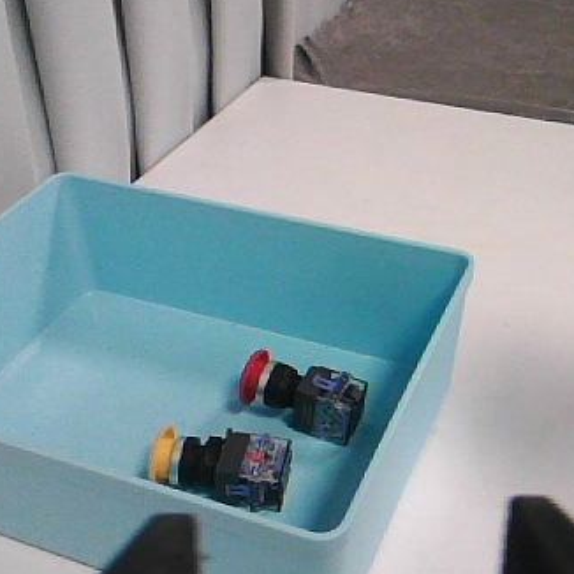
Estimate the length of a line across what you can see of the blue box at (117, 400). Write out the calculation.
Real span ≈ 23.1 cm
Endpoints: (63, 553), (188, 200)
Span in pixels = √((188 − 63)² + (553 − 200)²) = 374 px
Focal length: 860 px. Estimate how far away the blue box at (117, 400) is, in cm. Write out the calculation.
Depth = focal length × real span ÷ span in pixels = 860 × 23.1 ÷ 374 = 53.1 cm
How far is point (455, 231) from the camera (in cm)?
70.6
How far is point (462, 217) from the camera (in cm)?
72.2
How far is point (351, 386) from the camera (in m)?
0.519
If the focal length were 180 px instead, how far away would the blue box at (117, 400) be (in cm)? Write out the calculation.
Depth = focal length × real span ÷ span in pixels = 180 × 23.1 ÷ 374 = 11.1 cm
